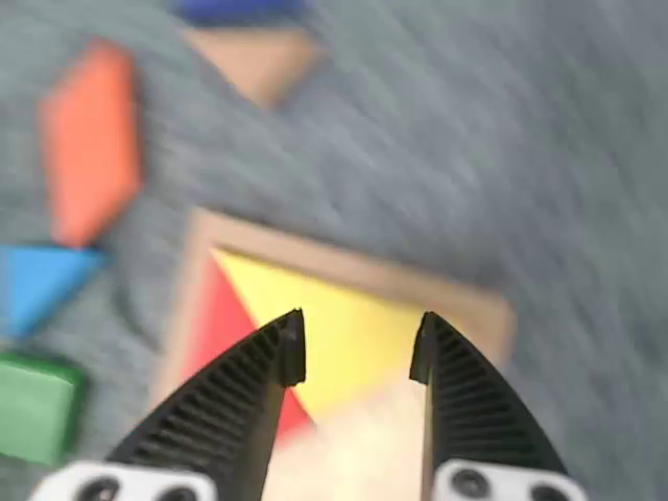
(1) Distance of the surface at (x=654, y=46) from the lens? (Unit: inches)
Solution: About 7.2 inches.
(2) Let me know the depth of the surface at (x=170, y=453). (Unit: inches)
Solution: Depth: 3.1 inches.
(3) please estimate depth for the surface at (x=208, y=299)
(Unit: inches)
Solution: I'd estimate 7.0 inches.
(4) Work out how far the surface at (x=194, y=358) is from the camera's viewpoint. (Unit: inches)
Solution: The surface at (x=194, y=358) sits about 7.0 inches away.
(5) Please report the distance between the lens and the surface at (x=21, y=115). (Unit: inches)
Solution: The surface at (x=21, y=115) sits about 7.2 inches away.
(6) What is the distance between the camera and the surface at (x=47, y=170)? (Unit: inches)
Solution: 7.3 inches from the camera.
